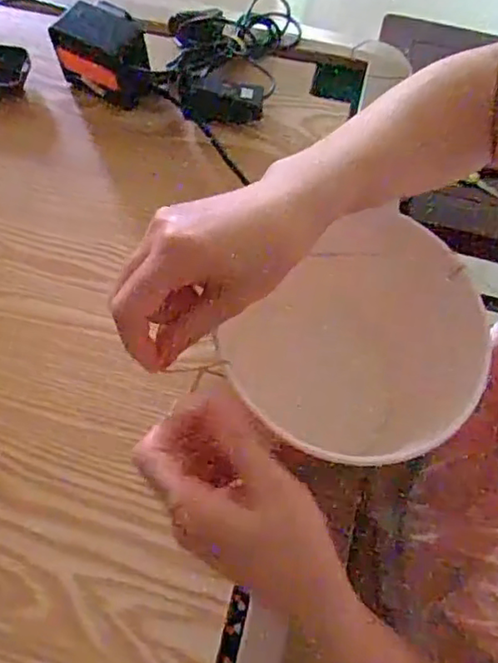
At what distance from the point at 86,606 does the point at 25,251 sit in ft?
0.934

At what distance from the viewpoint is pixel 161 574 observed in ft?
1.415

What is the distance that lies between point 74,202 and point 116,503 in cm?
26.5

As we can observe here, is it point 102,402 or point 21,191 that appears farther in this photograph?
point 21,191

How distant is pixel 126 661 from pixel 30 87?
50.3 centimetres

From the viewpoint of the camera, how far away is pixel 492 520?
14.29 inches

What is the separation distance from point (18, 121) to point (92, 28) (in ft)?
0.373

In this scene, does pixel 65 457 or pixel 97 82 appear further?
pixel 97 82

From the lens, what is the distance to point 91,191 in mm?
555

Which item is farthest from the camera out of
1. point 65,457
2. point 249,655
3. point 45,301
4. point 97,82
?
point 97,82

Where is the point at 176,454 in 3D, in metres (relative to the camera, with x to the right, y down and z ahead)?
(-0.037, 0.060, 0.316)

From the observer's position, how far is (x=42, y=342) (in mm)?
497

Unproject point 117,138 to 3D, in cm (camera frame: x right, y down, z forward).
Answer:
(-12.4, -18.3, 57.5)

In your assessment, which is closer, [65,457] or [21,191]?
[65,457]

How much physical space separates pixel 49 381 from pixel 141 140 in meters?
0.242

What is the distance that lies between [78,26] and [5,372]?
1.030 ft

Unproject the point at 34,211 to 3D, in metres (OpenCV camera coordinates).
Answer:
(-0.192, -0.107, 0.547)

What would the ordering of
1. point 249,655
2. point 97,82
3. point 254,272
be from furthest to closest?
point 97,82
point 249,655
point 254,272

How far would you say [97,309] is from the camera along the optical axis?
1.651 feet

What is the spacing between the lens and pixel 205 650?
0.419 meters

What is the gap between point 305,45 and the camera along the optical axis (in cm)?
63.4

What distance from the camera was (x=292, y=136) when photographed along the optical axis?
0.584m

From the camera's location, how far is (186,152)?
1.878 ft
